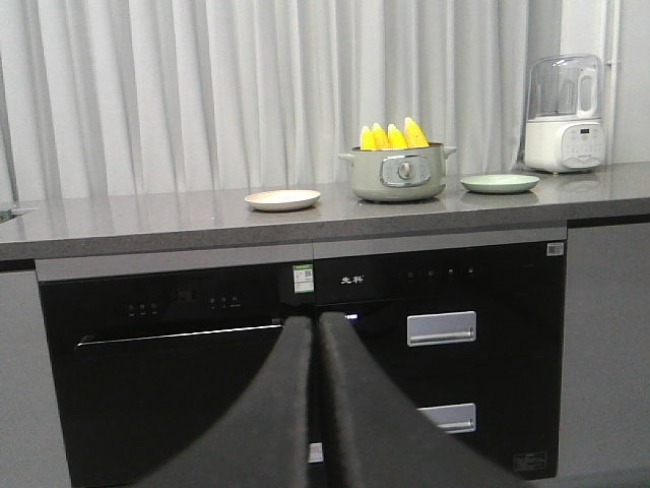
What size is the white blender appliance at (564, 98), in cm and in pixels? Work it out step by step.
Real span ≈ 35.5 cm
Endpoints: (564, 55), (564, 172)
Apparent span = 172 - 55 = 117 px
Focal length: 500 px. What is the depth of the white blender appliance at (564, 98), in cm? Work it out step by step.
Depth = focal length · real span / apparent span = 500 · 35.5 / 117 = 151.7 cm
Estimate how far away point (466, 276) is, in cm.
115.9
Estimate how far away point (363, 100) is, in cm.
165.5
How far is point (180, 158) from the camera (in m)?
1.68
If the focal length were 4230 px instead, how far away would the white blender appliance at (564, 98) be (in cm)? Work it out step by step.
Depth = focal length · real span / apparent span = 4230 · 35.5 / 117 = 1283.5 cm
